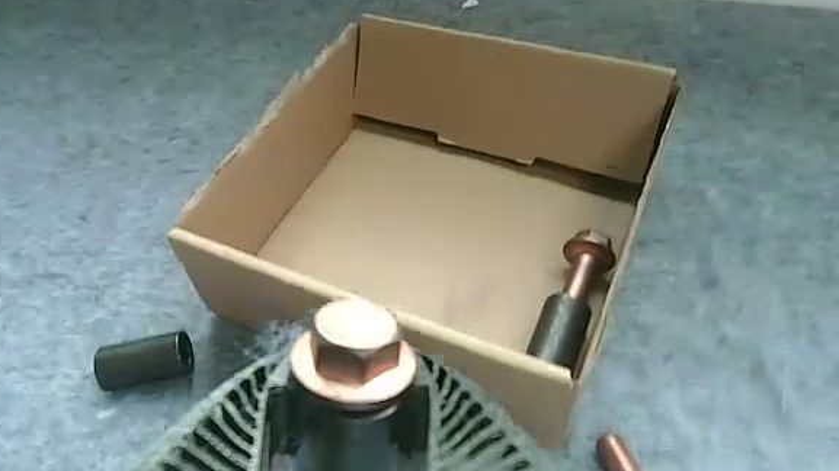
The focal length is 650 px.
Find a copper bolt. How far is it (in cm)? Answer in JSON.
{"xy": [588, 252], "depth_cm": 25.9}
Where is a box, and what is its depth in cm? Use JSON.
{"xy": [420, 173], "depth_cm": 32.0}
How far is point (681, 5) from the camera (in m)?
0.39
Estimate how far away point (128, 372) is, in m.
0.26
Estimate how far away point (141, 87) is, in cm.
40.1
